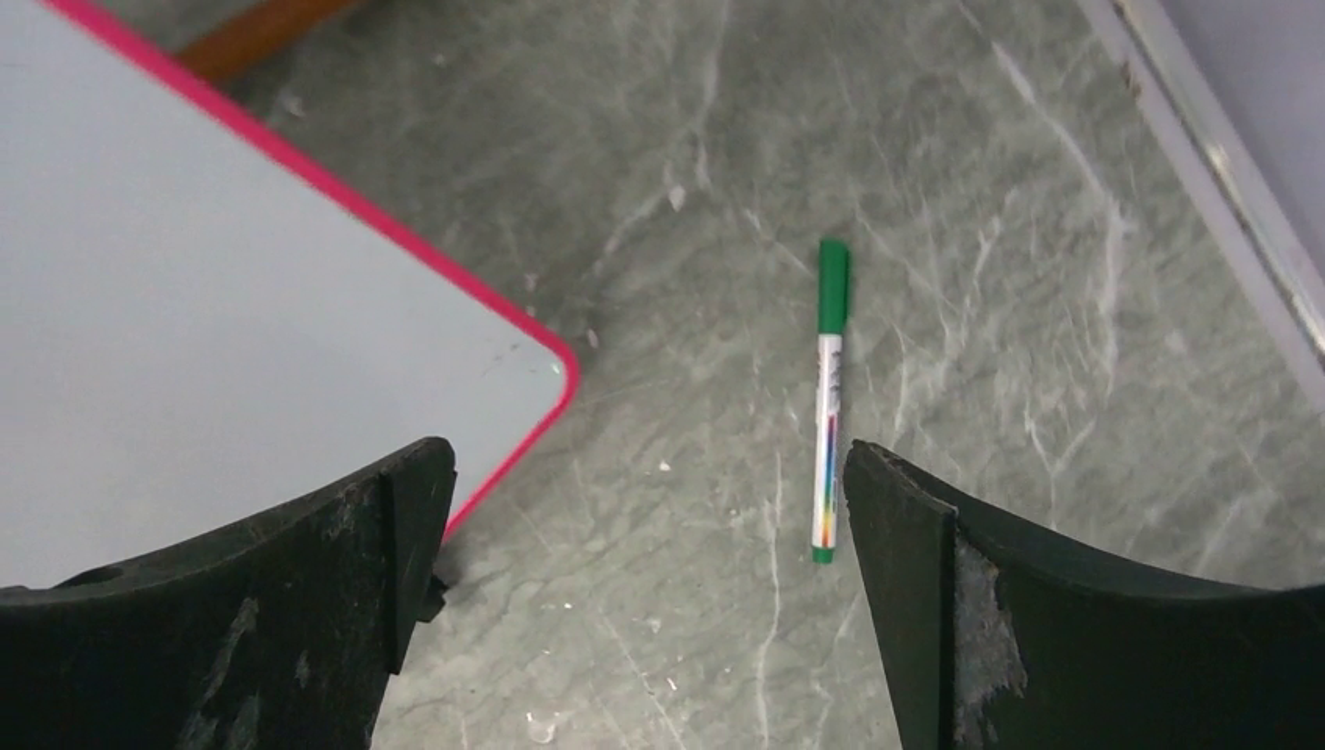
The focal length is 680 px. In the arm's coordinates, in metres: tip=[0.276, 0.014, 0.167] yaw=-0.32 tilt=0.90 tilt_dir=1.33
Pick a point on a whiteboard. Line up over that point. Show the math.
Whiteboard: at (250, 339)
Going straight down, the gripper lands at: (700, 424)
Gap right in the picture ≈ -0.127 m
Gap up in the picture ≈ 0.031 m
Picture right, in the arm's axes = (cos(yaw), sin(yaw)) = (cos(-0.32), sin(-0.32)) = (0.949, -0.315)
Picture up, in the arm's axes = (-sin(yaw), cos(yaw)) = (0.315, 0.949)
Move = gap right × picture right + gap up × picture up = -0.127 × (0.949, -0.315) + 0.031 × (0.315, 0.949) = (-0.111, 0.069) m
New position = tip + move = (0.276, 0.014) + (-0.111, 0.069) = (0.165, 0.083) m
Length of the move = √((-0.111)² + 0.069²) = 0.131 m
Already lined up (within 0.02 m)? 0.131 ≥ 0.02, so no
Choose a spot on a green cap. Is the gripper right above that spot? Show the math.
Green cap: at (835, 257)
Going straight down, the gripper lands at: (700, 424)
Gap right in the picture ≈ 0.059 m
Gap up in the picture ≈ 0.073 m
Picture right, in the arm's axes = (cos(yaw), sin(yaw)) = (cos(-0.32), sin(-0.32)) = (0.949, -0.315)
Picture up, in the arm's axes = (-sin(yaw), cos(yaw)) = (0.315, 0.949)
Move = gap right × picture right + gap up × picture up = 0.059 × (0.949, -0.315) + 0.073 × (0.315, 0.949) = (0.079, 0.051) m
New position = tip + move = (0.276, 0.014) + (0.079, 0.051) = (0.355, 0.065) m
Length of the move = √(0.079² + 0.051²) = 0.094 m
Lined up (within 0.02 m)? 0.094 ≥ 0.02, so no
